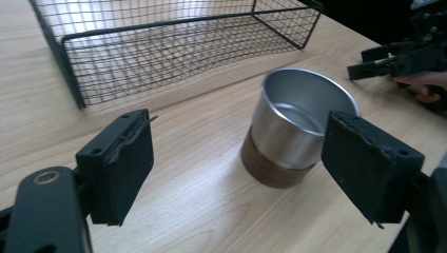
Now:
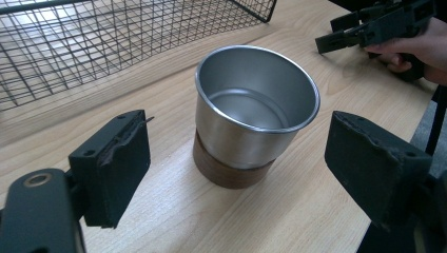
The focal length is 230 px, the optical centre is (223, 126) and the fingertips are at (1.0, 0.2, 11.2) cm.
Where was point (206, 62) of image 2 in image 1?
[268, 79]
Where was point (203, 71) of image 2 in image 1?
[267, 85]
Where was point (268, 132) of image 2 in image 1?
[316, 135]
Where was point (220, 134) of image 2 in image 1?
[276, 133]
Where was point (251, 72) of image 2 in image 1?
[298, 90]
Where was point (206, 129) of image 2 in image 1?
[263, 130]
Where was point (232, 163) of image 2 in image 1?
[280, 163]
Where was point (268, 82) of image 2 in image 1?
[312, 99]
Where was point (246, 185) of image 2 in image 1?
[286, 185]
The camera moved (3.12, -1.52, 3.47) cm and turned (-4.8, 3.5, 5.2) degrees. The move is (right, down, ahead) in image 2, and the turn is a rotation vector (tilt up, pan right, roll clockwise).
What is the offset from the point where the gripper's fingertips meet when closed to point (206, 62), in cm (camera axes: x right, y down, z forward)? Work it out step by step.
Same point in image 1: (268, 79)
Lens distortion: small
Without the rotation = (268, 79) rotated by (4.8, -3.5, -5.2) degrees = (249, 56)
Disparity in x = 249 - 206 = 43 px
Pixels from centre = 249 - 223 = 26 px
Depth = (focal length * move right - pixels from centre * move ahead) / disparity = (230 * 3.12 - 26 * 3.47) / 43 = (717.6 - 90.22) / 43 = 627.38 / 43 = 14.6 cm
Right of the camera = (x - centre x) * depth / focal length = (206 - 223) * 14.6 / 230 = -1.1 cm
Down from the camera = (y - centre y) * depth / focal length = (62 - 126) * 14.6 / 230 = -4.1 cm
From the fingertips = (right, down, depth) - fingertips = (-1.1, -4.1, 14.6) - (1.0, 0.2, 11.2) = (-2.1, -4.3, 3.4) cm
Between the fingers? no
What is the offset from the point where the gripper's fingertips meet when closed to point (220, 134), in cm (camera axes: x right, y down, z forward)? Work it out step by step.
Same point in image 1: (276, 133)
Lens distortion: small
Without the rotation = (276, 133) rotated by (4.8, -3.5, -5.2) degrees = (261, 110)
Disparity in x = 261 - 220 = 41 px
Pixels from centre = 261 - 223 = 38 px
Depth = (focal length * move right - pixels from centre * move ahead) / disparity = (230 * 3.12 - 38 * 3.47) / 41 = (717.6 - 131.86) / 41 = 585.74 / 41 = 14.3 cm
Right of the camera = (x - centre x) * depth / focal length = (220 - 223) * 14.3 / 230 = -0.2 cm
Down from the camera = (y - centre y) * depth / focal length = (134 - 126) * 14.3 / 230 = 0.5 cm
From the fingertips = (right, down, depth) - fingertips = (-0.2, 0.5, 14.3) - (1.0, 0.2, 11.2) = (-1.2, 0.3, 3.1) cm
Between the fingers? no
